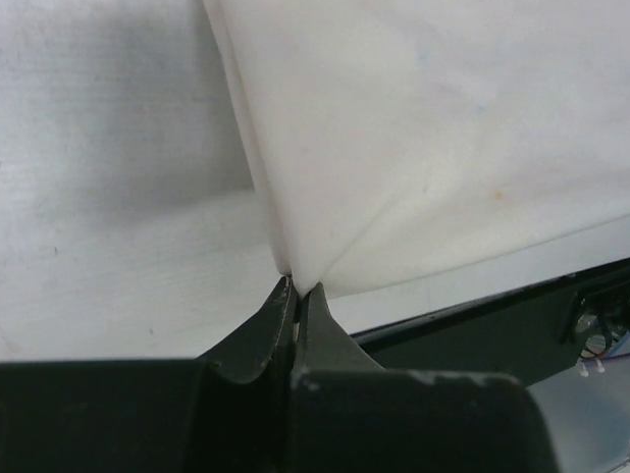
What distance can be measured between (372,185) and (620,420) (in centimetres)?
72.7

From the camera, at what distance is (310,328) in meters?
0.094

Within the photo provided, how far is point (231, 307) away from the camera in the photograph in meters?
0.234

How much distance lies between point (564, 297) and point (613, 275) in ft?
0.217

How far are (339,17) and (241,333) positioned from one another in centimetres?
15.0

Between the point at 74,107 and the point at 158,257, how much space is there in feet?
0.253

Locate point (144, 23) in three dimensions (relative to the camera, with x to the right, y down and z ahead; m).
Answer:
(-0.067, -0.083, 0.156)

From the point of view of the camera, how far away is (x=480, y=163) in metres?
0.246

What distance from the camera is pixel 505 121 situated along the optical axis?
241 millimetres

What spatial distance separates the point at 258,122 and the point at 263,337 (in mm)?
121

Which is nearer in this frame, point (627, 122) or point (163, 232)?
point (163, 232)

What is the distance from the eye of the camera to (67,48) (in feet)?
0.490

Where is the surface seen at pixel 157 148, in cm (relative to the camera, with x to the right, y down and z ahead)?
(-7.0, -3.9, 17.8)

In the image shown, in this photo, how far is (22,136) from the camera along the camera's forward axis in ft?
0.511

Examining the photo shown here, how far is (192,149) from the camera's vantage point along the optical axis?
18.4 centimetres

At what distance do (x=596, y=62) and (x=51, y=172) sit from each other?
1.039 feet

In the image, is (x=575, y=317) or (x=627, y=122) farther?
(x=575, y=317)

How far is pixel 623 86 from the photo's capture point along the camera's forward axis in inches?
10.92

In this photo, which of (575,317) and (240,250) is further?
(575,317)

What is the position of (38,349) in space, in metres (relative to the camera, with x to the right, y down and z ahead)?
(-0.139, 0.057, 0.197)

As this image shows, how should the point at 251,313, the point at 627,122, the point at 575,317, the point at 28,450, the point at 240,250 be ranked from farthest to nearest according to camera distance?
1. the point at 575,317
2. the point at 627,122
3. the point at 251,313
4. the point at 240,250
5. the point at 28,450

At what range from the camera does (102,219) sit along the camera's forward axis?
182 mm

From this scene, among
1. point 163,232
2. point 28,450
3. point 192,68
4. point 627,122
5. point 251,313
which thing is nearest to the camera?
point 28,450
